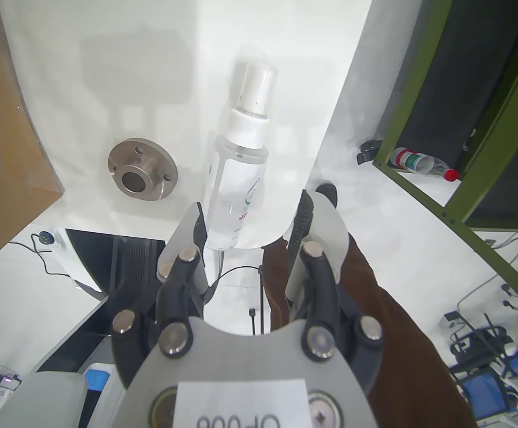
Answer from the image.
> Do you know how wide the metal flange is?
Something like 0.048 meters.
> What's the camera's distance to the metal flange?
It's 0.147 meters away.
